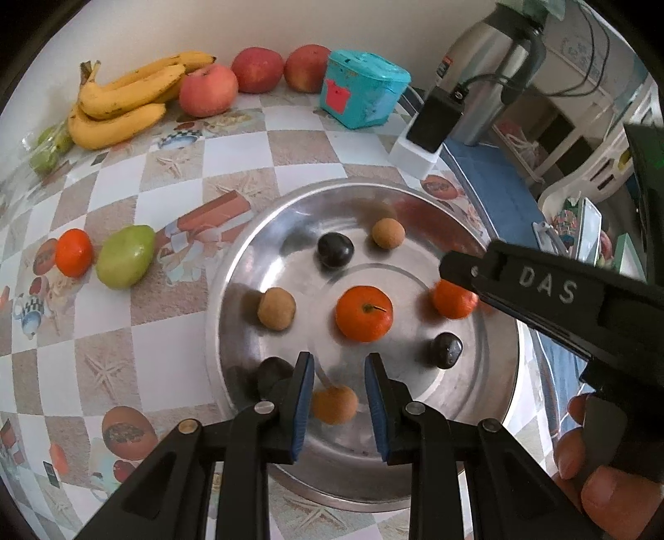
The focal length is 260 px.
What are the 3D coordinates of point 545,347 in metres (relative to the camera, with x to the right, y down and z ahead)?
(0.246, 0.065, 0.221)

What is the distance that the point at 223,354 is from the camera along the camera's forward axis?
126 mm

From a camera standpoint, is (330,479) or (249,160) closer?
(330,479)

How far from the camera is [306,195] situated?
169 mm

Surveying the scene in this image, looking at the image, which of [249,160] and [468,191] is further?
[468,191]

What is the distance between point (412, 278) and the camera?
206 millimetres

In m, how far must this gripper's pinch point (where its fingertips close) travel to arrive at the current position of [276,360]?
0.038

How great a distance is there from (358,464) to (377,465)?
1.4cm

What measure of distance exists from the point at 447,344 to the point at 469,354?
0.044 metres

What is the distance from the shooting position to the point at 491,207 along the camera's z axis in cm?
27.6

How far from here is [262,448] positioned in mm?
61

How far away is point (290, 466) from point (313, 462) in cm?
2.0

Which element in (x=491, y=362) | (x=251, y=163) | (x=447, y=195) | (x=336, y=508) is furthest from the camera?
(x=447, y=195)

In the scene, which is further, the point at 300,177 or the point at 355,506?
the point at 300,177

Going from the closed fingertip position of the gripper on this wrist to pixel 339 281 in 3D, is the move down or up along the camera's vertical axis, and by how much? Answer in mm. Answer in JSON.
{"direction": "up", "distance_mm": 42}

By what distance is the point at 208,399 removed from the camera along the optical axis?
0.458 feet

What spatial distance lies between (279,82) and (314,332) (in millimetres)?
367

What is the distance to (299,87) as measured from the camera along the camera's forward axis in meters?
0.265

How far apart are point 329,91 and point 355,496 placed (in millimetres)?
375

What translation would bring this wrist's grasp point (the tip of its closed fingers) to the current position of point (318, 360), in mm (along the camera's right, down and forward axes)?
(-11, 11, 35)

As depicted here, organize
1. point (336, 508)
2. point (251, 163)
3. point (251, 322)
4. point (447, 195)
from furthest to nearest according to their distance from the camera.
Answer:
point (447, 195) > point (251, 163) > point (251, 322) > point (336, 508)

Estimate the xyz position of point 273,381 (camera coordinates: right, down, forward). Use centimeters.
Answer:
(-3.5, 4.9, 13.2)

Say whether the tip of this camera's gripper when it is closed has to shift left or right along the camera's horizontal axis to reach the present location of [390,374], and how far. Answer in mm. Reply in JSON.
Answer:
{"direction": "right", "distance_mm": 39}

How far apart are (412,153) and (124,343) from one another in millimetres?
313

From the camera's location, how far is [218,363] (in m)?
0.121

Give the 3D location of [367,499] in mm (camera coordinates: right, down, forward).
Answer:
(18, 119, 110)

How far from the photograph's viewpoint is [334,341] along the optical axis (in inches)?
6.81
